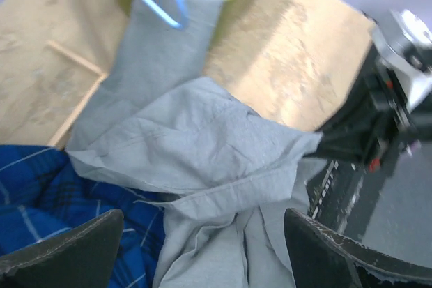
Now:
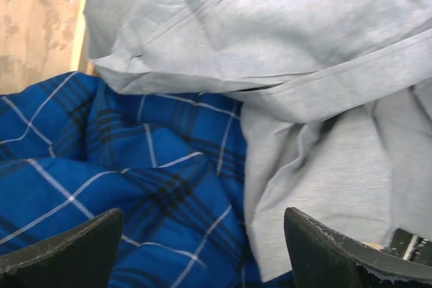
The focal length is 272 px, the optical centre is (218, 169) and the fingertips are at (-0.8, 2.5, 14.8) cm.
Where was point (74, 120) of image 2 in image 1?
[40, 182]
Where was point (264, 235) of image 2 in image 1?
out of view
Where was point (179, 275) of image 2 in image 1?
out of view
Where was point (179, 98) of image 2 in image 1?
[125, 188]
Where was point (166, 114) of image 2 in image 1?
[112, 197]
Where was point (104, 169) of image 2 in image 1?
[66, 225]
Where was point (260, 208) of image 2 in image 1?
[164, 279]
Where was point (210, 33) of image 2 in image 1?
[151, 155]
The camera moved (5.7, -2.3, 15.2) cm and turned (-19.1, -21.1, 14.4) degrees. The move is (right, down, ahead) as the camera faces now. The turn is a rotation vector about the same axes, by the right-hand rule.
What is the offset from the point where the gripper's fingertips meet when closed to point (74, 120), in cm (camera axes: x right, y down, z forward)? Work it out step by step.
In image 1: (40, 182)
Lens distortion: small
Without the rotation = (40, 182) rotated by (19.1, 21.1, -14.4) degrees = (154, 121)
Parallax in x = 154 - 74 = 80 px
Pixels from centre = 154 - 218 = -64 px
Depth = (focal length × move right - pixels from centre × move ahead) / parallax = (272 × 5.7 - (-64) × 15.2) / 80 = (1550.4 - (-972.8)) / 80 = 2523.2 / 80 = 31.5 cm
Right of the camera ≈ -16.8 cm
Down from the camera ≈ -5.8 cm
Offset = (right, down, depth) - fingertips = (-16.8, -5.8, 31.5) - (-0.8, 2.5, 14.8) = (-16.0, -8.3, 16.7) cm
Would the fingertips close on that exact spot? no
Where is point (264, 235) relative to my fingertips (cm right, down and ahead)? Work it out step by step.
In image 1: out of view, so can't triangulate
Depth by eye ≈ 23.7 cm
Right of the camera = (x - centre x) × depth / focal length = (264 - 218) × 23.7 / 272 = 4.0 cm
Down from the camera = (y - centre y) × depth / focal length = (235 - 169) × 23.7 / 272 = 5.8 cm
Offset = (right, down, depth) - fingertips = (4.0, 5.8, 23.7) - (-0.8, 2.5, 14.8) = (4.8, 3.3, 8.9) cm
Would the fingertips close on that exact spot? no
